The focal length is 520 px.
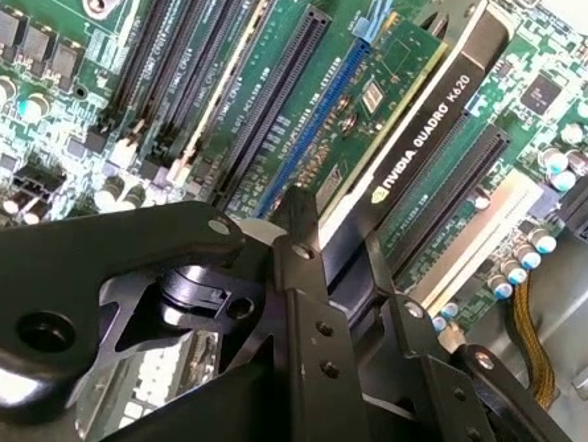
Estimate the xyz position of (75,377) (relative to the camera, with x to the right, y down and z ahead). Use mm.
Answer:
(-27, 19, 64)

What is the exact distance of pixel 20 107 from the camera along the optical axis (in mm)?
191

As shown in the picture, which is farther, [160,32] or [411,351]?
[160,32]

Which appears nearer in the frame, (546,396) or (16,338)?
(16,338)

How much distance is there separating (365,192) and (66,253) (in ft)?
0.259

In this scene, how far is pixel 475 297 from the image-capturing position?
234 millimetres

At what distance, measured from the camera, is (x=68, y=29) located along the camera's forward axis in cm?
18.7

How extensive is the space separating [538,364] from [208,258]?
0.154m

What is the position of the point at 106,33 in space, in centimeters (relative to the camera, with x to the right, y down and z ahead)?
(-6.5, -6.5, 18.7)

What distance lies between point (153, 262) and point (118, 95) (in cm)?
12.1

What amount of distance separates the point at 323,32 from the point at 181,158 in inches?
2.55

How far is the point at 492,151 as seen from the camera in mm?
195

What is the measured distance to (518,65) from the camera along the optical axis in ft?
0.629

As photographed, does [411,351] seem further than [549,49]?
No

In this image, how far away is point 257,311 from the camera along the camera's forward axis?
113 mm

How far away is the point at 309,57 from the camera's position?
0.613 ft

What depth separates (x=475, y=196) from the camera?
20.5 centimetres

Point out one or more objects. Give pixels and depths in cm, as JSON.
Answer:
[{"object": "gpu", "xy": [431, 109], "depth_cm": 13.0}]
